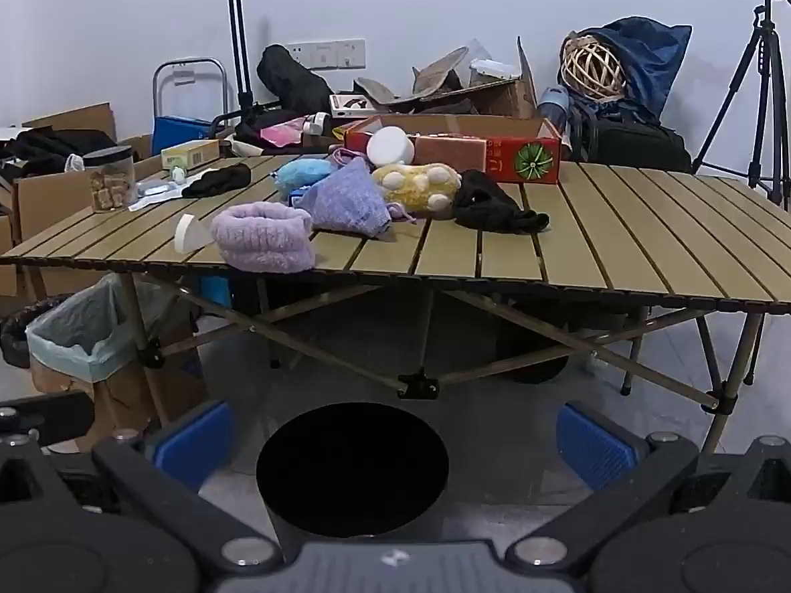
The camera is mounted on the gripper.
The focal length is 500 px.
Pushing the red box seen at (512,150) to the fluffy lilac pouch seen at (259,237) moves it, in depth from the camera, closer
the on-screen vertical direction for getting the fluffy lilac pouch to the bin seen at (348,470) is down
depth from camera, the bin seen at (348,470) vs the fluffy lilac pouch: farther
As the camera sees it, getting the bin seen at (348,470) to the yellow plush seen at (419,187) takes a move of 0.091 metres to the right, 0.359 metres up and 0.083 metres back.
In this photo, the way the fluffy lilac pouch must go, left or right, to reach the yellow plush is right.
